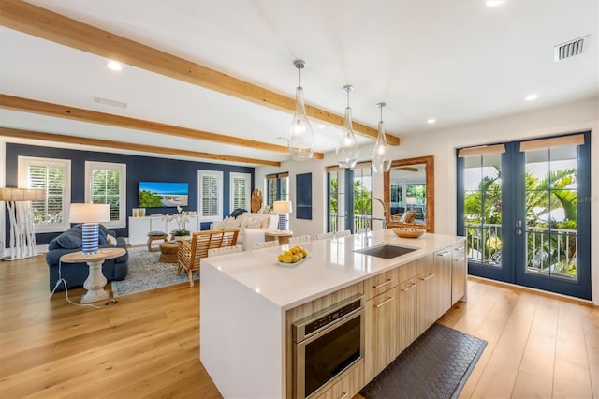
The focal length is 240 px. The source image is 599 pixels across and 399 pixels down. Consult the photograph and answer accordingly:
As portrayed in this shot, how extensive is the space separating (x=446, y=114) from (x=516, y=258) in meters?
2.50

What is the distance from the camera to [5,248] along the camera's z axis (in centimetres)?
555

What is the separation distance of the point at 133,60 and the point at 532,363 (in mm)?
4234

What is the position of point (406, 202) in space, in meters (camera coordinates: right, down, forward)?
(2.23, 0.07, 5.09)

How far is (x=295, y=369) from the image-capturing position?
3.94 feet

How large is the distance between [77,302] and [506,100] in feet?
20.5

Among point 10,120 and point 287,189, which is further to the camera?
point 287,189

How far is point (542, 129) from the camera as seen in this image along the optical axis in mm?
3525

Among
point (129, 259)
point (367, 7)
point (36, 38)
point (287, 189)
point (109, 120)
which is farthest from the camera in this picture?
point (287, 189)

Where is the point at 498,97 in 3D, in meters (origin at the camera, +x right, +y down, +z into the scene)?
(2.60, -1.33, 3.19)

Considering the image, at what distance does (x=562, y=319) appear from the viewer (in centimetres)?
279

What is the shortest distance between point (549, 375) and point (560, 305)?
184 cm

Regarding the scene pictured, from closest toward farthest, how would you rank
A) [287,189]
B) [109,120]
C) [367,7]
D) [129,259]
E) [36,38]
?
[367,7]
[36,38]
[109,120]
[129,259]
[287,189]

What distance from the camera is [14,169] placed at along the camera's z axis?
18.4ft

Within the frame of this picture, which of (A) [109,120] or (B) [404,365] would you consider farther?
(A) [109,120]

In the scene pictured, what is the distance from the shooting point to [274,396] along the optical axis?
119cm

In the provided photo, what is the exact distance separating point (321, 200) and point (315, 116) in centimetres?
358

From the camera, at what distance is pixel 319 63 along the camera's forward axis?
2369mm

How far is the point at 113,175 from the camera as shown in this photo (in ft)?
22.9

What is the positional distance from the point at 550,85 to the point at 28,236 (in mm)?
9619

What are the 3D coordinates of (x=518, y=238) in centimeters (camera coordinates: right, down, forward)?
(342, 61, 382)

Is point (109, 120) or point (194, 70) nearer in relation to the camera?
point (194, 70)

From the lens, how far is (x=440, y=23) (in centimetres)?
184
